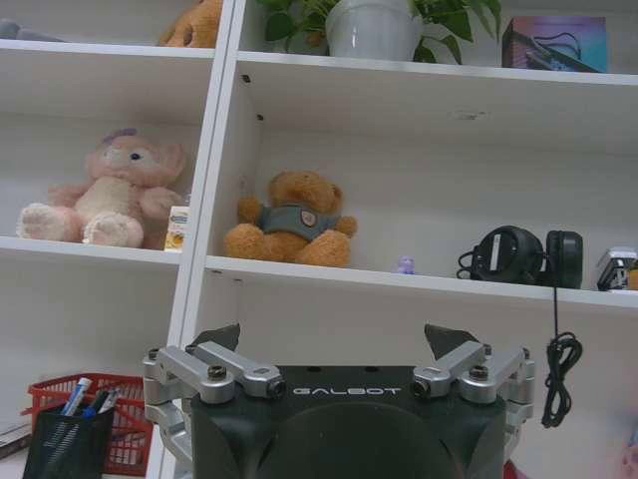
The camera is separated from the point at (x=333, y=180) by 84 centimeters.
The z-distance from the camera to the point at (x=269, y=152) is 86 centimeters.
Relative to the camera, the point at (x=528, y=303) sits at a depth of 63 centimeters.
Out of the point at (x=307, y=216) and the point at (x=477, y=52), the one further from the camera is the point at (x=477, y=52).
